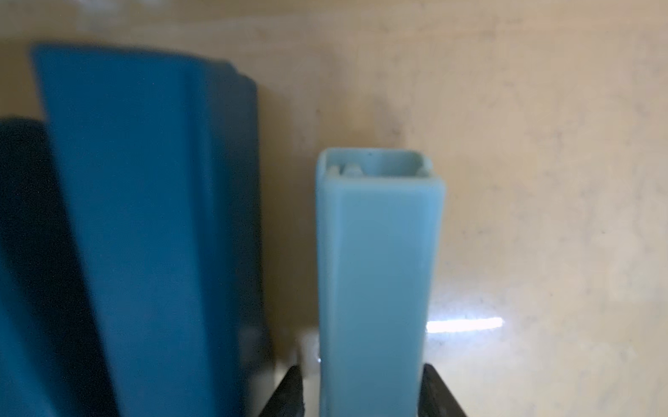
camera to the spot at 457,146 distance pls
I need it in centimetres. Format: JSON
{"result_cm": 7.7}
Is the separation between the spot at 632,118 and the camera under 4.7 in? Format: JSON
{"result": true}
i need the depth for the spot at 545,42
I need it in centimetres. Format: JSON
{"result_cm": 7.0}
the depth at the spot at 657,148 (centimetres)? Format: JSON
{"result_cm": 7.6}
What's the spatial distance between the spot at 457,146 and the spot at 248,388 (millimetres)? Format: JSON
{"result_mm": 80}
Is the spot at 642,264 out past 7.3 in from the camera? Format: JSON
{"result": false}
